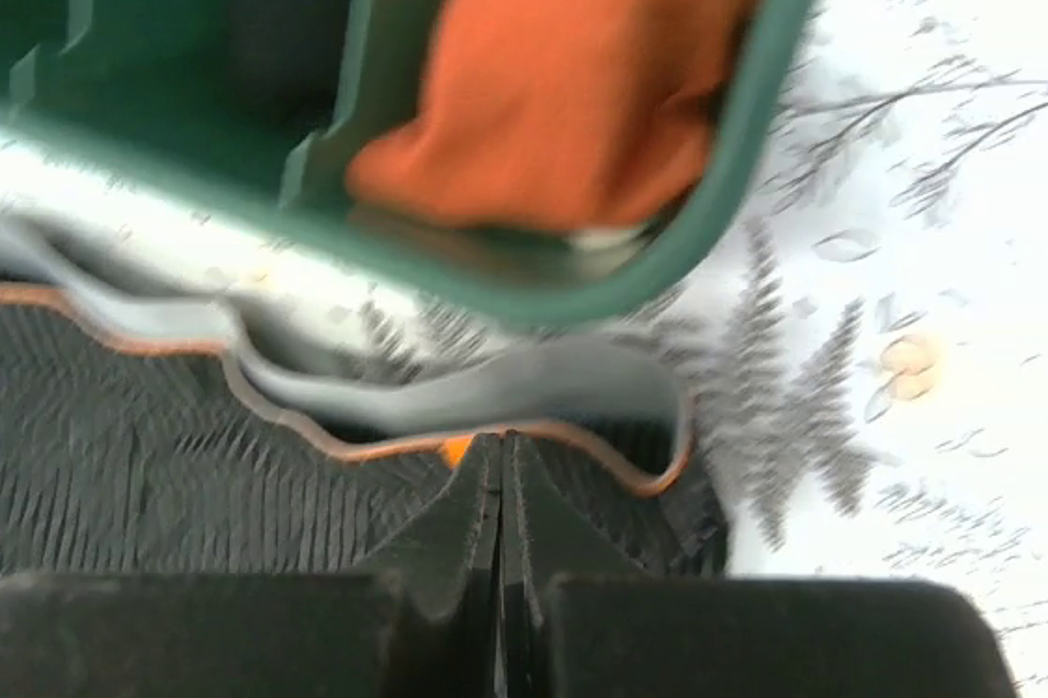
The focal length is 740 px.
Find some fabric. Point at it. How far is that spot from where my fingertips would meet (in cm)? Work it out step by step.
Where the fingertips would meet: pixel (502, 451), depth ≈ 14.9 cm
Fabric: pixel (565, 124), depth ≈ 11.0 cm
Forward = object depth - fingertip depth = 11.0 - 14.9 = -3.9 cm
Right of the fingertips ≈ 1.0 cm
Down from the fingertips ≈ -5.4 cm
Total distance = √(forward² + right² + down²) = √((-3.9)² + 1.0² + (-5.4)²) = 6.7 cm
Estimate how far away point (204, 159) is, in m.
0.12
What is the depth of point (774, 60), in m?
0.08
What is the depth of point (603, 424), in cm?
18.3
